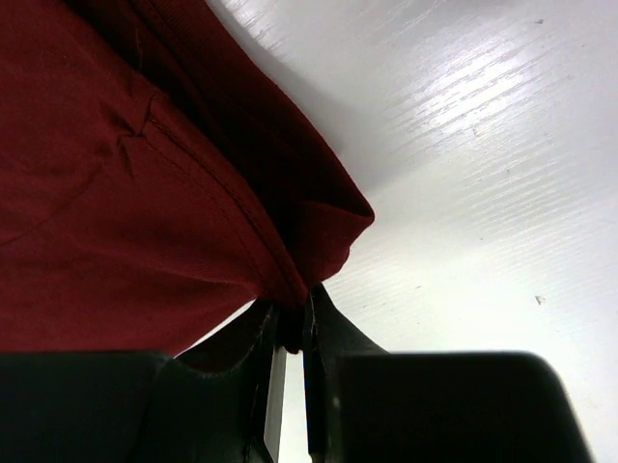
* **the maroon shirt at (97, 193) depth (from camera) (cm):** 16.0
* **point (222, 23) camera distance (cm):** 12.8
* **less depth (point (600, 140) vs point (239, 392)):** point (239, 392)
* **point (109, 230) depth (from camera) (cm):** 16.8
